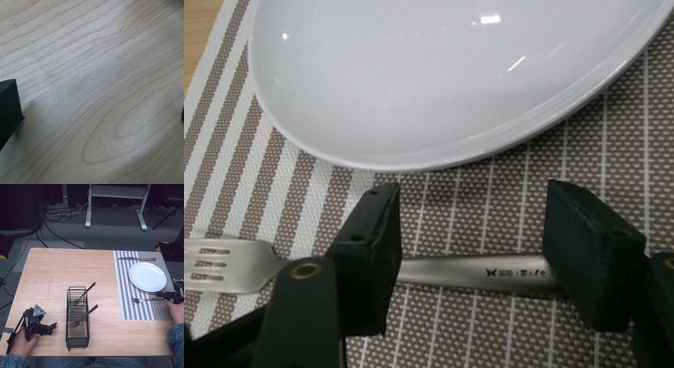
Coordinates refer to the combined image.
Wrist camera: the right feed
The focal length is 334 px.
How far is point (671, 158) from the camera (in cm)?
10.6
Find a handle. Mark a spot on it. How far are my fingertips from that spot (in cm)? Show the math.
Where the fingertips would meet: at (473, 203), depth ≈ 11.2 cm
Handle: at (483, 275), depth ≈ 10.8 cm
Ahead = object depth - fingertip depth = 10.8 - 11.2 = -0.4 cm
Right of the fingertips ≈ 0.3 cm
Down from the fingertips ≈ 2.3 cm
Straight-line distance = √(ahead² + right² + down²) = √((-0.4)² + 0.3² + 2.3²) = 2.4 cm
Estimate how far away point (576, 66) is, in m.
0.117
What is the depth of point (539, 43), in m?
0.132
